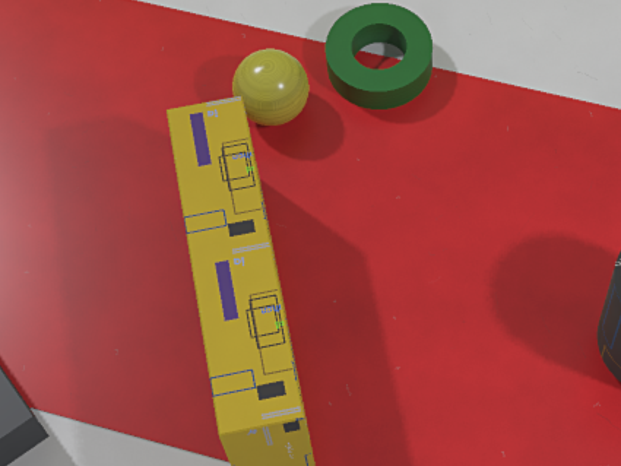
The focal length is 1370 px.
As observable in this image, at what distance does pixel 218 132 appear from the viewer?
0.69 m

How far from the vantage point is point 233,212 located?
66.3 centimetres

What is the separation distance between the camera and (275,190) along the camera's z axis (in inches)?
30.14

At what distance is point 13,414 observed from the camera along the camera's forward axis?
683 millimetres

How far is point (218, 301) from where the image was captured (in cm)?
64.2

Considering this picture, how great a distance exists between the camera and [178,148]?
0.68 m

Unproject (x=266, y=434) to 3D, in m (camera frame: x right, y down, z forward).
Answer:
(-0.020, 0.091, 0.622)

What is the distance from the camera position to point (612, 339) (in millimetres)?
668

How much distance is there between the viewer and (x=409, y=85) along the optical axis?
0.77 m

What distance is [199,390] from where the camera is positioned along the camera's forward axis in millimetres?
714
